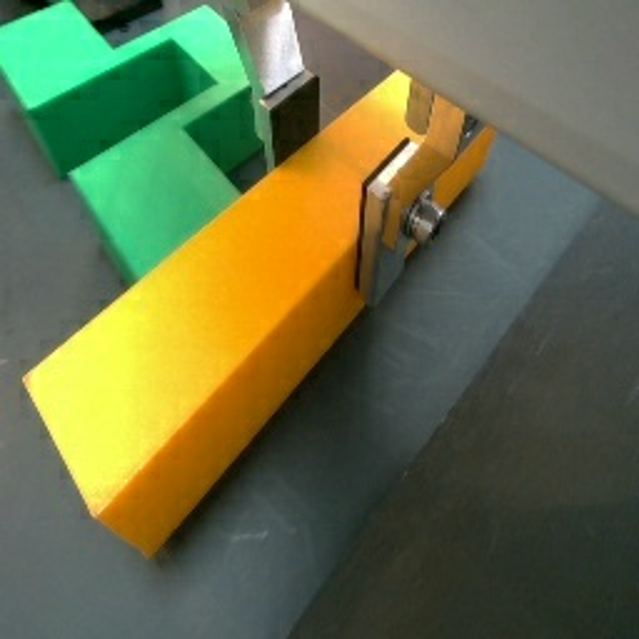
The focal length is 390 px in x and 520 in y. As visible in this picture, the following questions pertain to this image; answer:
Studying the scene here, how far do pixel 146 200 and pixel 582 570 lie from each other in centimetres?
15.4

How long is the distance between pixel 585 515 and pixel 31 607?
0.151 m

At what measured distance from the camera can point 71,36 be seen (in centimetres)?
19.4

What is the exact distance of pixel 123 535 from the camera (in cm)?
9.6

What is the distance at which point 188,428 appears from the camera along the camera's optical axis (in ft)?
0.315

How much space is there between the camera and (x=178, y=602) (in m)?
0.118

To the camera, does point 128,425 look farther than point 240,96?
No

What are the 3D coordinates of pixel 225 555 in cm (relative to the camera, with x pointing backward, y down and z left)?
(-12.4, 5.7, 2.8)

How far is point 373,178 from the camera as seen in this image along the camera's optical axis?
109 millimetres

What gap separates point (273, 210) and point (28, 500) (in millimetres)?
109

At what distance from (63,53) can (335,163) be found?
149 mm

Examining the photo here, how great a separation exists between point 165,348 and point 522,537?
9.4 centimetres

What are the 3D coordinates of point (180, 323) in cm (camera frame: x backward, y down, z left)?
(-10.6, 0.1, 3.6)

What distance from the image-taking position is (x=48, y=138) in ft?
0.587

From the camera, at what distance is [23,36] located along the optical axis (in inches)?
7.57

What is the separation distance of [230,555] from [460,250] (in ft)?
0.454

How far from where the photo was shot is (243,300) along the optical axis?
11.0 cm

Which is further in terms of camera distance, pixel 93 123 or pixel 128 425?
pixel 93 123

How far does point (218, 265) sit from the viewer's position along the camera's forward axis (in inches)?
4.52

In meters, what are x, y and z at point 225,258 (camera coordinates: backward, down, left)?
(-0.116, -0.014, 0.026)

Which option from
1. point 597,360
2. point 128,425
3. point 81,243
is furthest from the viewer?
point 81,243

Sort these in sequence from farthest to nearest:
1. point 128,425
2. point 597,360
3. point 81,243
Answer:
point 81,243, point 597,360, point 128,425

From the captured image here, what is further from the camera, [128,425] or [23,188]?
[23,188]
